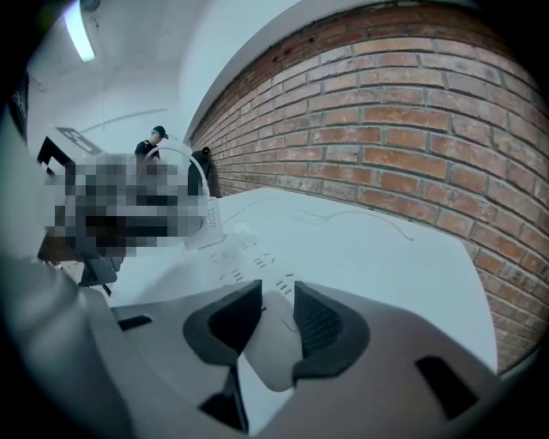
(1) what is distance of point column 297, row 145 to the camera
Report lengths in cm. Roughly is fine.
Solution: 46 cm
(2) Is point column 239, row 170 or point column 274, row 293 the nearer one?
Solution: point column 274, row 293
(3) How much distance lies between point column 297, row 145 and point column 366, row 166, point to point (cm)? Roughly is fine.
Solution: 27 cm
(4) Tell me the distance from the camera to point column 171, row 246. Report lengths in cm. Roughly is fine.
Solution: 23 cm
